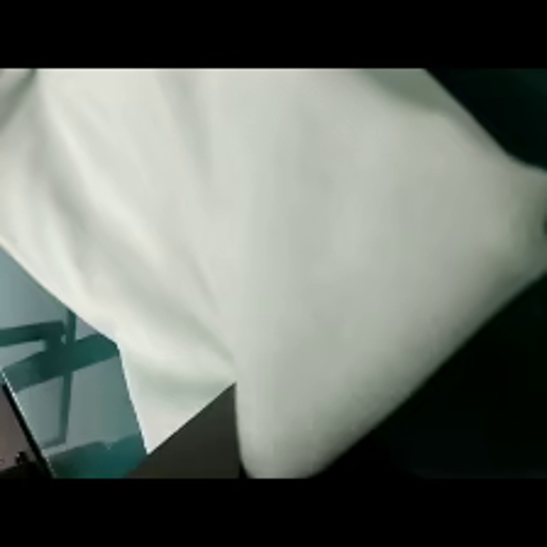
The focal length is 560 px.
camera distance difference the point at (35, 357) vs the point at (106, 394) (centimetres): 11.4
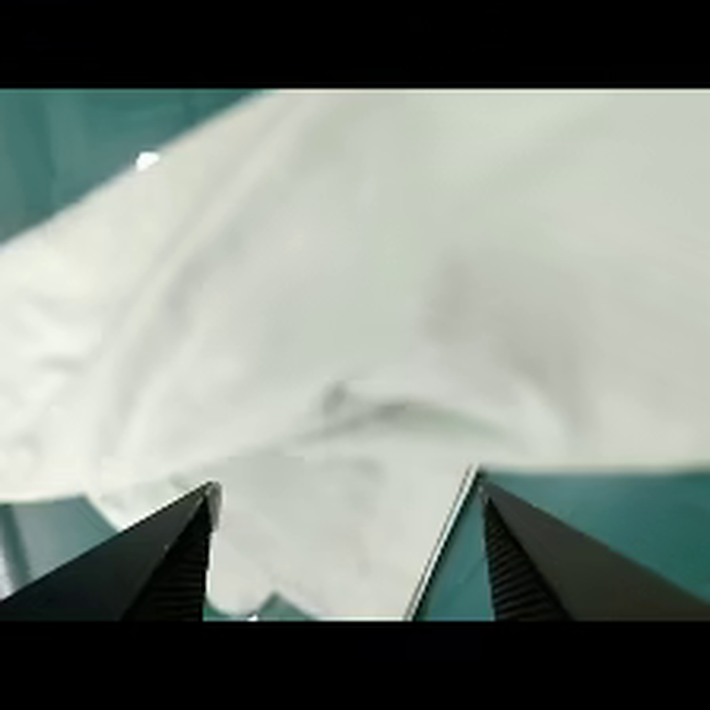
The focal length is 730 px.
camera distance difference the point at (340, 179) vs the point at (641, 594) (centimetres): 18.2
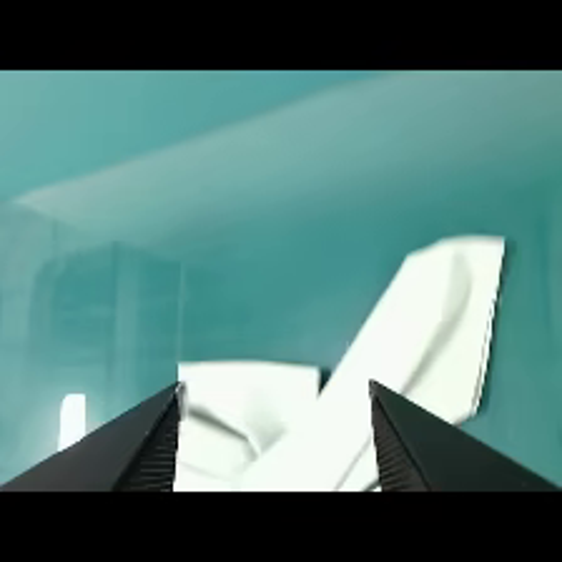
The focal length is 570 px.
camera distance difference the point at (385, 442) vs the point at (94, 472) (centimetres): 4.7
